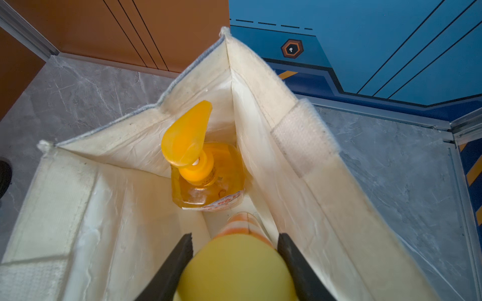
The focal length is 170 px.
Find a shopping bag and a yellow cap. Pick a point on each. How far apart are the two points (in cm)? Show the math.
Shopping bag: at (101, 226), depth ≈ 13.7 cm
Yellow cap: at (183, 139), depth ≈ 12.6 cm
Difference in the image plane ≈ 9.6 cm
Depth difference = 13.7 - 12.6 = 1.1 cm
Total distance = sqrt(difference in the image plane^2 + depth difference^2) = sqrt(9.6^2 + 1.1^2) = 9.7 cm
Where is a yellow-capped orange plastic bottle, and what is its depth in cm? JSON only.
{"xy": [206, 165], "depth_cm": 16.1}
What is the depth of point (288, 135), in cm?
12.3
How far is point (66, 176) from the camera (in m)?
0.118
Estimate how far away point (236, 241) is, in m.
0.073
